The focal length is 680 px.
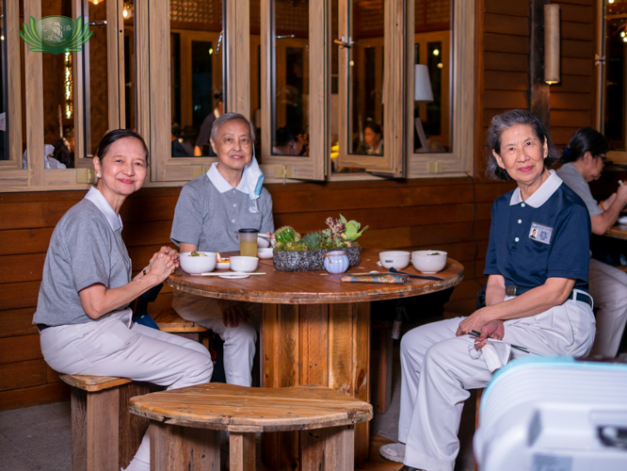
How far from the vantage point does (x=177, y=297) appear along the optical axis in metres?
3.17

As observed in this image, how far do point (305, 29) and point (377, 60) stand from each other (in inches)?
26.7

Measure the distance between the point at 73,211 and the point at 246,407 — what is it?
935mm

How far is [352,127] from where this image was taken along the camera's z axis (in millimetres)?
4293

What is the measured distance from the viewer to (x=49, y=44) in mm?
3350

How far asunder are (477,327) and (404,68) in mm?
2027

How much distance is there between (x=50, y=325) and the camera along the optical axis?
2.32 metres

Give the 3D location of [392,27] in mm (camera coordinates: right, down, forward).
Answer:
(447, -1181, 3863)

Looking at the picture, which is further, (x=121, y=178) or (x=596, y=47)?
(x=596, y=47)

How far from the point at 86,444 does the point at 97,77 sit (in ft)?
6.45

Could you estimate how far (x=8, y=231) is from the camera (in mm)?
3201

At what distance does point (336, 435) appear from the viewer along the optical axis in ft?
6.59

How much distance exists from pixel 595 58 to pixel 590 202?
6.71 ft

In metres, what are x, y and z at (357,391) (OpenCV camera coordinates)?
(0.16, 0.58, 2.51)

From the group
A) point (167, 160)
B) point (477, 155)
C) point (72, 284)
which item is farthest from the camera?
point (477, 155)

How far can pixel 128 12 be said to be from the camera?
3.52 meters

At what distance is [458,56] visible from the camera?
4.68m

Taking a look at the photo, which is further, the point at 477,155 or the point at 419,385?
the point at 477,155

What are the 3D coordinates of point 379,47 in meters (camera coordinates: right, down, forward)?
(0.45, -1.28, 4.61)

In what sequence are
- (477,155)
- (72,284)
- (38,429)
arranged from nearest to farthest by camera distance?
(72,284)
(38,429)
(477,155)

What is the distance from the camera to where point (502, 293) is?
2.56 meters

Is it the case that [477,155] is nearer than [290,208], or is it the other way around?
[290,208]

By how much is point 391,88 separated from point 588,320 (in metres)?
2.02
